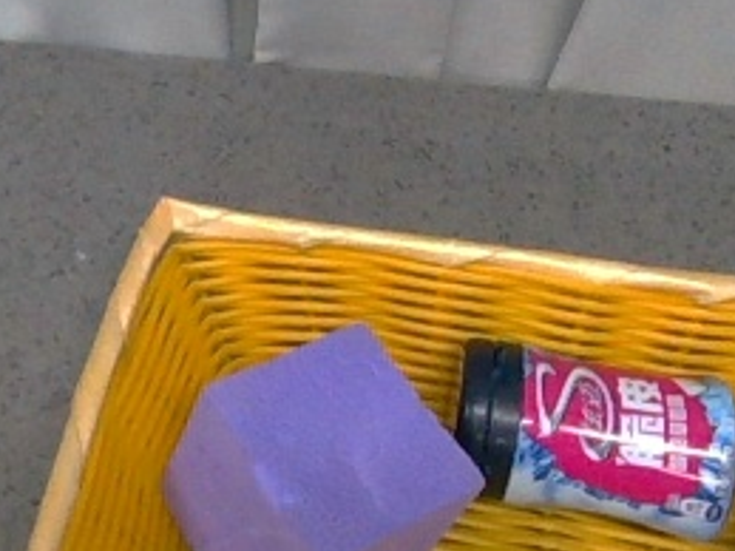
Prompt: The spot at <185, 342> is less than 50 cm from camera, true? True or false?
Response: true

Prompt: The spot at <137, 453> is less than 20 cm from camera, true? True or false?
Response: false

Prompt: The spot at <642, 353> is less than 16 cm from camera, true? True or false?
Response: false

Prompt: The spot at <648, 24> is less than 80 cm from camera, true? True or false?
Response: true

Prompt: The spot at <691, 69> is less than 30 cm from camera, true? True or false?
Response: false

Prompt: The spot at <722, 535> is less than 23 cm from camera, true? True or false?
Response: false

